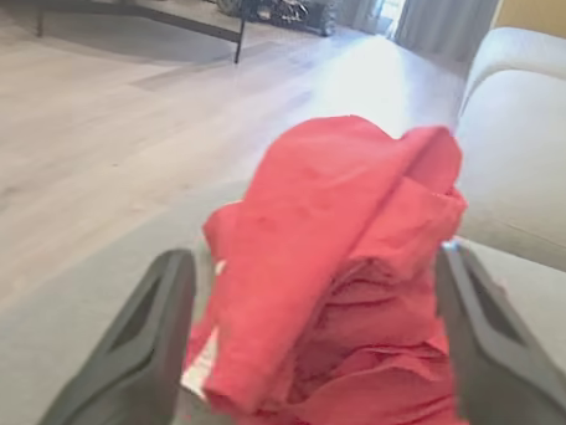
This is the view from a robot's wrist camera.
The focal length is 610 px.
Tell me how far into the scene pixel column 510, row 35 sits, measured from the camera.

242.4 centimetres

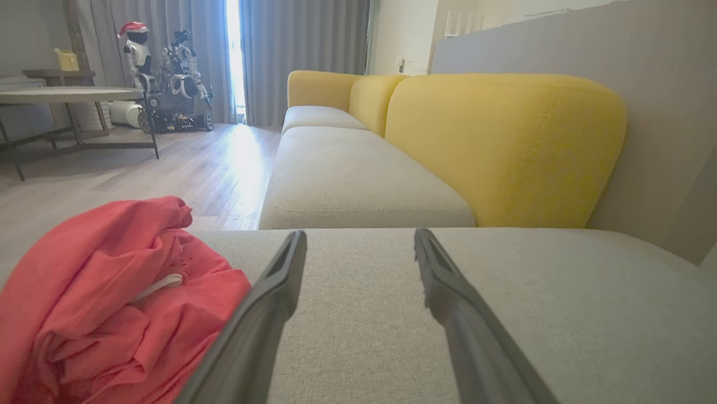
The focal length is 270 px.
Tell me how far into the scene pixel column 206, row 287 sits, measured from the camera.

27.0 centimetres

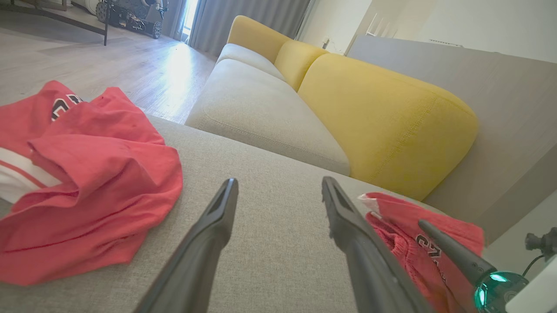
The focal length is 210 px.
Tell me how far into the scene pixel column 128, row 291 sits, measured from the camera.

15.8 centimetres

